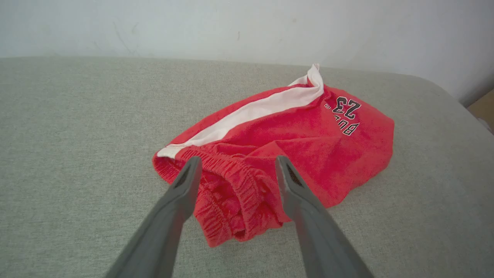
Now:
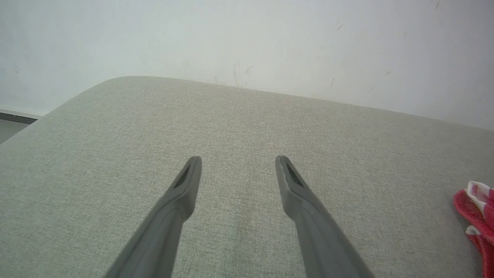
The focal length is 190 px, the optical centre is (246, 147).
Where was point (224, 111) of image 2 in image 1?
[88, 107]
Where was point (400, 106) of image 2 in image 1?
[310, 57]
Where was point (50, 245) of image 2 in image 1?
out of view
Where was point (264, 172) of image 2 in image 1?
[132, 193]
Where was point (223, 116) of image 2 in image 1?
[85, 116]
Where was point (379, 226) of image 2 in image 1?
hidden
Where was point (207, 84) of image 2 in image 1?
[70, 63]
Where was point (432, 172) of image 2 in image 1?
hidden
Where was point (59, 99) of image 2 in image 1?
out of view
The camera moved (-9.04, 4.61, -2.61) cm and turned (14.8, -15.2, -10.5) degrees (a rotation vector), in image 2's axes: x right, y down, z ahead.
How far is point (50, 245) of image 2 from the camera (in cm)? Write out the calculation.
Match in image 1: out of view, so can't triangulate
Estimated depth ≈ 15.1 cm
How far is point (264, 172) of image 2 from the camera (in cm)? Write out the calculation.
Match in image 1: (132, 193)
Lens distortion: small
With the camera's turn undone = (132, 193) rotated by (-14.8, 15.2, 10.5) degrees = (176, 223)
Disparity in x = 176 - 264 = -88 px
Pixels from centre = 176 - 246 = -70 px
Depth = (focal length × move right - pixels from centre × move ahead) / disparity = (190 × (-9.04) - (-70) × (-2.61)) / (-88) = (-1717.6 - 182.7) / (-88) = -1900.3 / (-88) = 21.6 cm
